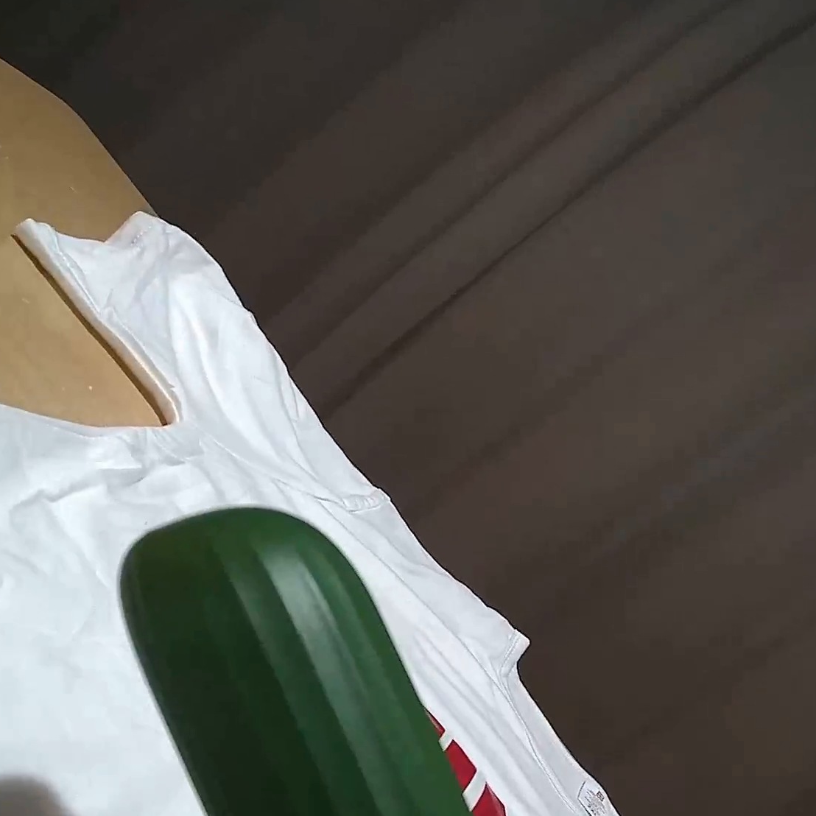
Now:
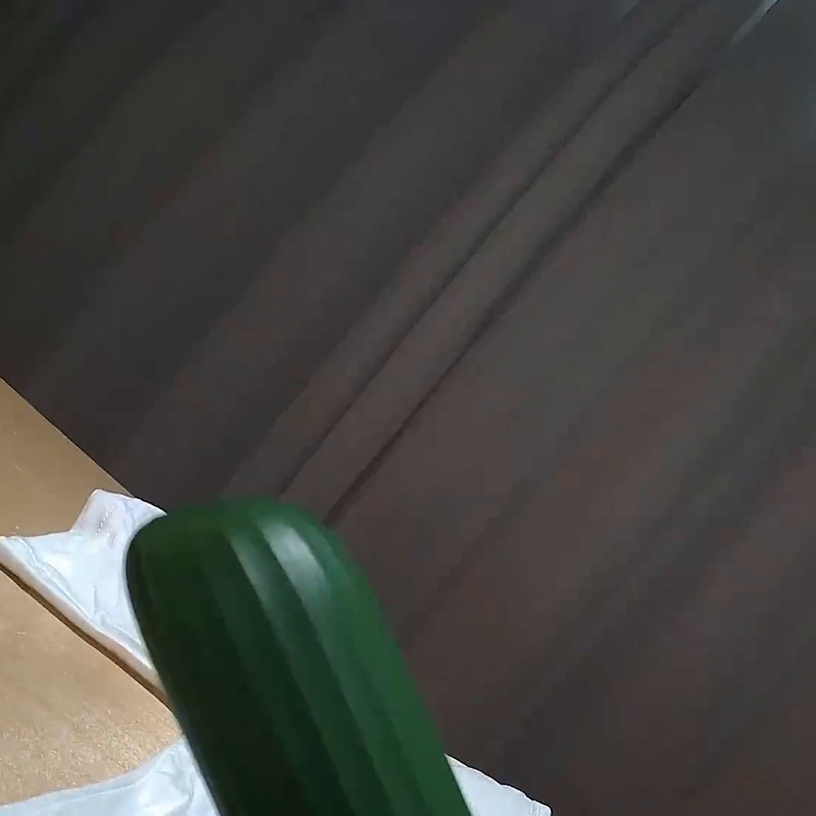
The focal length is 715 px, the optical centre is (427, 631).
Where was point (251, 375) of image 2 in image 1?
[343, 187]
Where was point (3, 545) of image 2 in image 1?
[30, 228]
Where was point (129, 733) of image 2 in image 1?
[100, 404]
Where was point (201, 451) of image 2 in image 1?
[277, 257]
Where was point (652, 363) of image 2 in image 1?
[760, 257]
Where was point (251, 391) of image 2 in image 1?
[339, 203]
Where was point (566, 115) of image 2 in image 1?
out of view
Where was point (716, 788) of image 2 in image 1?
[715, 705]
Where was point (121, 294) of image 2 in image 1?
[227, 84]
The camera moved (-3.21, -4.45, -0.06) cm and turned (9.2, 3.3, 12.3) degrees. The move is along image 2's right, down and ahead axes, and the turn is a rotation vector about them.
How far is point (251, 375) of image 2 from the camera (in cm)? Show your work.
In image 1: (343, 187)
Lens distortion: too large to triangulate
Depth by eye ≈ 107.6 cm
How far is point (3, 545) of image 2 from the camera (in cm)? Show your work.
In image 1: (30, 228)
Lens distortion: too large to triangulate
Depth by eye ≈ 26.8 cm
